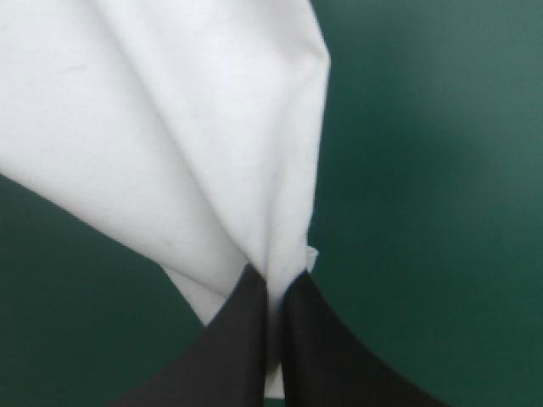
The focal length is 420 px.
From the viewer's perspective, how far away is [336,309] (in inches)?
7.13

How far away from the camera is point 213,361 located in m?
0.072

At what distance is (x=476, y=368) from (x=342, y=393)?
146 millimetres

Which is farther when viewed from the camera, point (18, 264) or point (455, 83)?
point (18, 264)

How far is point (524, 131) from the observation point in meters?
0.143

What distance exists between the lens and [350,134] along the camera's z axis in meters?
0.155

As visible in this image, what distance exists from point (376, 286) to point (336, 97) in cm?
7.9

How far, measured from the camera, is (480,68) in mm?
139

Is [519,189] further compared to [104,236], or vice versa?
[104,236]

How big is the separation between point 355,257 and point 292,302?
82 millimetres

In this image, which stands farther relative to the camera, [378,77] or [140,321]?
[140,321]

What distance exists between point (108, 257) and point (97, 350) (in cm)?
6.0

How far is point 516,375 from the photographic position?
17.4 centimetres

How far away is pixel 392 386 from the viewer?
6.5 cm

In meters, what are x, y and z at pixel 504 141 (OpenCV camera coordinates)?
(0.080, -0.015, 0.145)

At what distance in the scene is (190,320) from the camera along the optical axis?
0.654ft

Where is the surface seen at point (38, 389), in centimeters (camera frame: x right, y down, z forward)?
(-13.2, 11.7, 24.1)

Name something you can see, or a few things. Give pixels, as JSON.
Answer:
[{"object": "T-shirt", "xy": [170, 136]}]
